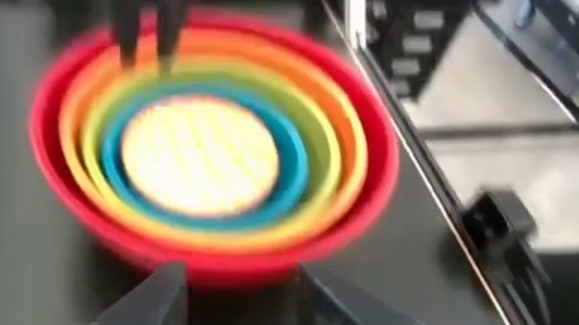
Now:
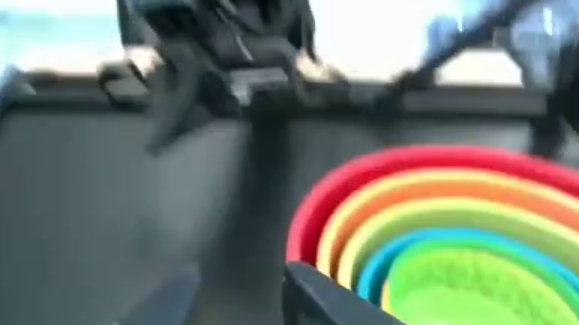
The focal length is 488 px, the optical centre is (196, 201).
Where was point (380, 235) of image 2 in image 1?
[130, 96]
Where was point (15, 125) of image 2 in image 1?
out of view
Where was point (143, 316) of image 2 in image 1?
on the gripper
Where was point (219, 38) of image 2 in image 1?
out of view
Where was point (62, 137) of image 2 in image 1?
out of view
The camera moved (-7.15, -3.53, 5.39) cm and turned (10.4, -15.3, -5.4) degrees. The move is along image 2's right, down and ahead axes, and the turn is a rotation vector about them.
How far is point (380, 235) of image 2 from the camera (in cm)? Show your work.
Same point in image 1: (130, 96)
Lens distortion: small
Corrected for the turn = (130, 96) rotated by (-10.4, 15.3, 5.4) degrees = (267, 187)
Shift in x = 267 - 380 = -113 px
Pixels from centre = 267 - 196 = 71 px
Depth = (focal length * move right - pixels from centre * move ahead) / shift = (488 * (-7.15) - 71 * 5.39) / (-113) = (-3489.2 - 382.69) / (-113) = -3871.89 / (-113) = 34.3 cm
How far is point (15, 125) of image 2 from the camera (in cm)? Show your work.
Same point in image 1: out of view, so can't triangulate
Estimated depth: about 64.3 cm
